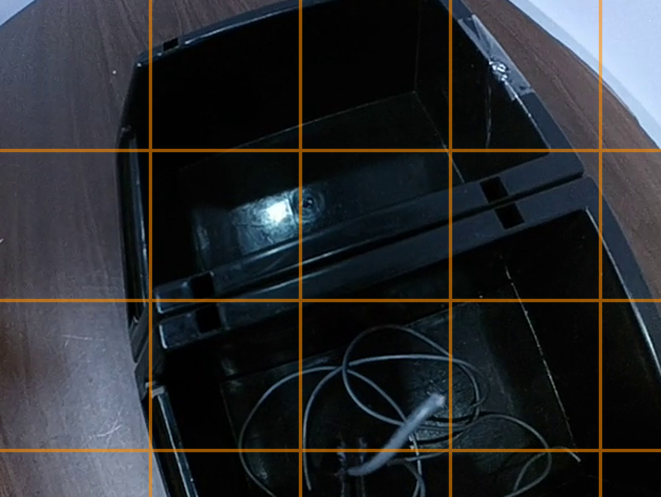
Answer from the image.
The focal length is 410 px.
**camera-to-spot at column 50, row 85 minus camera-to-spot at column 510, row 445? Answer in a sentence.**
The spot at column 50, row 85 sits deeper in the scene than the spot at column 510, row 445, by 12.8 cm.

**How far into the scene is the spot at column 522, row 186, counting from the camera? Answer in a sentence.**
The camera is separated from the spot at column 522, row 186 by 11.2 cm.

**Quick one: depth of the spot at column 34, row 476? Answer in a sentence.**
From the viewpoint of this photo, the spot at column 34, row 476 is 16.9 cm away.

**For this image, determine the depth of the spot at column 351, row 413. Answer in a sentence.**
From the lens, the spot at column 351, row 413 is about 16.7 cm away.

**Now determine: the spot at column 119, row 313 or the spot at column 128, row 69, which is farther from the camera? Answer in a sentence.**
Of the spot at column 119, row 313 and the spot at column 128, row 69, the camera is farther from the spot at column 128, row 69.

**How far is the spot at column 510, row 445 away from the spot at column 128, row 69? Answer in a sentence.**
In the real scene, the spot at column 510, row 445 and the spot at column 128, row 69 are separated by 34.0 cm, point to point.

